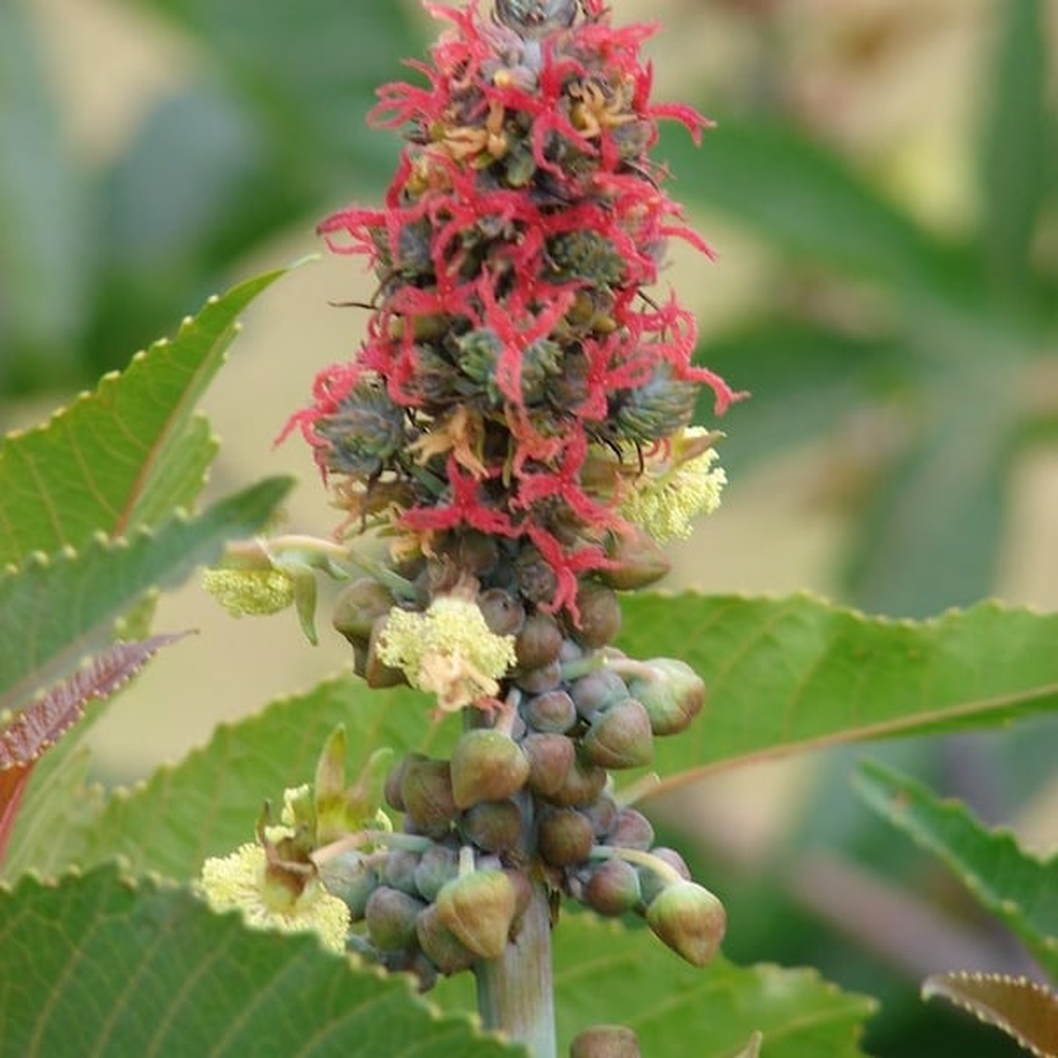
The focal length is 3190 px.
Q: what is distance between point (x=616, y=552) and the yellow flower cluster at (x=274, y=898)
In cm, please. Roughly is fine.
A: 6 cm
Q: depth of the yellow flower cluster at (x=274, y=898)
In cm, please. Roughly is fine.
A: 37 cm
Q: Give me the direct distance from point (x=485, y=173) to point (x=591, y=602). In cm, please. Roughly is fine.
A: 5 cm
